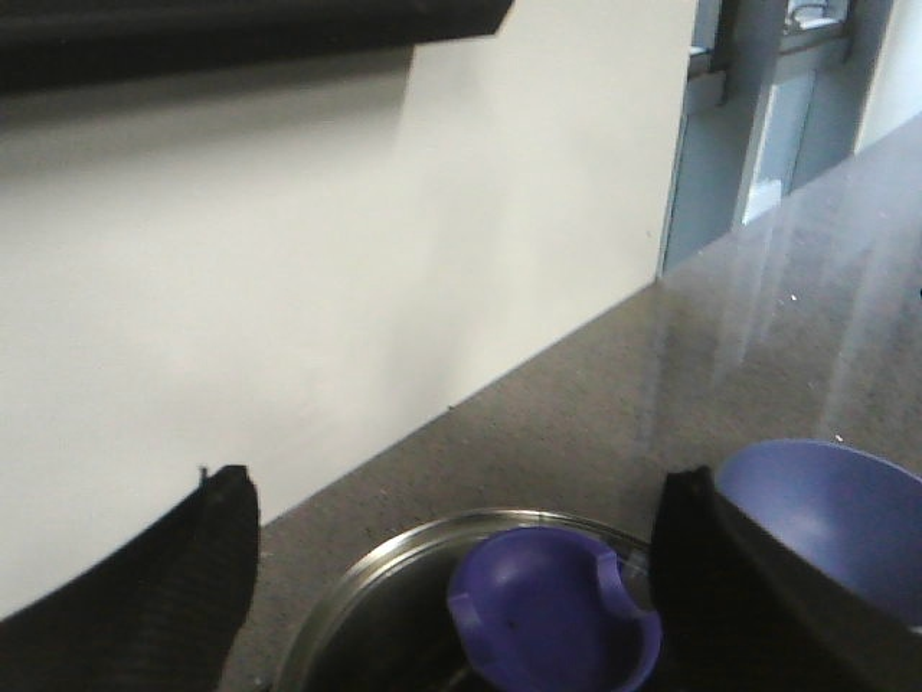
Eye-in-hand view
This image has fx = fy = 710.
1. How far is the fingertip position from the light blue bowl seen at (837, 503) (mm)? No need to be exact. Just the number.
429
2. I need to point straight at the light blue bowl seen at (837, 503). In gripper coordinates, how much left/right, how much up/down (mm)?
246 right and 201 down
